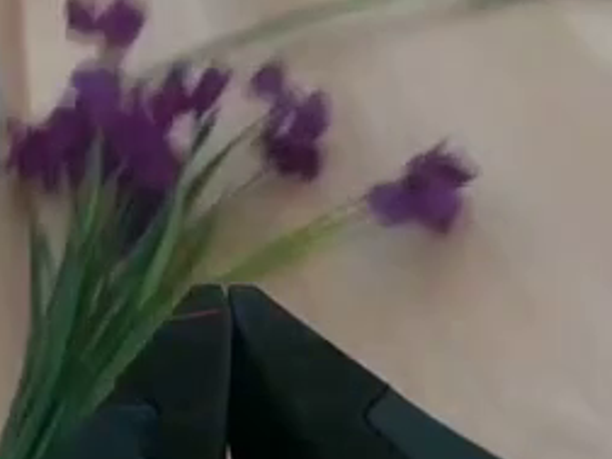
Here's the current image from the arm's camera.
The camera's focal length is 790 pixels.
As seen in the photo, which lies farther from the camera: pixel (353, 129) or pixel (401, 338)? Pixel (353, 129)
Along the viewing direction, how far away is pixel (550, 137)? 0.309 m
Estimate the camera's range to pixel (341, 365). 0.083 m
How far is pixel (550, 137) located from pixel (462, 3)? 0.084 m
What's the camera's distance to pixel (530, 23)? 0.346 m
